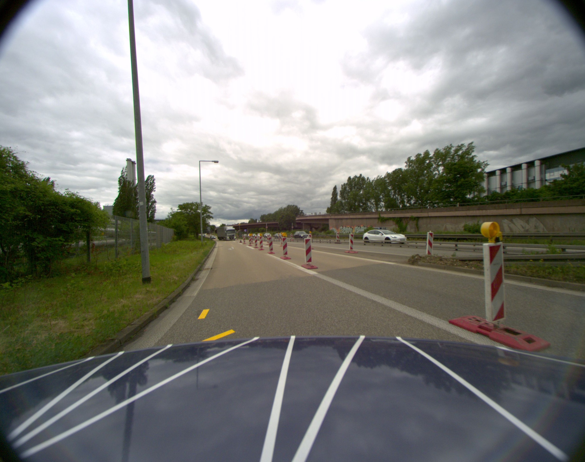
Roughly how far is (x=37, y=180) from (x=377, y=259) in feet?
47.4

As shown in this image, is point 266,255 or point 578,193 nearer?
point 266,255

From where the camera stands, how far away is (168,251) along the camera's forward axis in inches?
717

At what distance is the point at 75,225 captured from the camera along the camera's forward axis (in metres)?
7.44

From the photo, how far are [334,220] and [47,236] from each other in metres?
54.7

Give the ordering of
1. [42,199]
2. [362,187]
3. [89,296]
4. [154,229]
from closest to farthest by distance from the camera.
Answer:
[89,296]
[42,199]
[154,229]
[362,187]

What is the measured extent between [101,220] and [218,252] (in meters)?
10.8

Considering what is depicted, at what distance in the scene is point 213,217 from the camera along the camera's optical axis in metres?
58.3

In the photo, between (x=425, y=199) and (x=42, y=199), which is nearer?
(x=42, y=199)

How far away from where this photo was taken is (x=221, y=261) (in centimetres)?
1297

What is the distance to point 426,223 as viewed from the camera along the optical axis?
31613 mm

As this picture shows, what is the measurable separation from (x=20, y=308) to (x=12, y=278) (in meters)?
2.15

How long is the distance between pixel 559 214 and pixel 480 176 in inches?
902

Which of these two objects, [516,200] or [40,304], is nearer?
[40,304]

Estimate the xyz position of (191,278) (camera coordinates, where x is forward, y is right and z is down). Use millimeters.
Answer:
(7694, -3825, 1697)

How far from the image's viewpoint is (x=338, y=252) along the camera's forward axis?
1712 cm

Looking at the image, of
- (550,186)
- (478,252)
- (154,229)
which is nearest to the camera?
(478,252)

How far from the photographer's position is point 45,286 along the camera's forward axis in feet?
20.8

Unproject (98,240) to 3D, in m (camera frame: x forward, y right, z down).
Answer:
(8.40, -7.96, 0.28)

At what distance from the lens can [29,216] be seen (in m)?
5.78

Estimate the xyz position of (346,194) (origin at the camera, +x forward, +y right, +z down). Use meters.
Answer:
(76.30, 19.75, -14.51)

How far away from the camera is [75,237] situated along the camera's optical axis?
8.05 metres

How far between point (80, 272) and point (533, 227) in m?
34.9
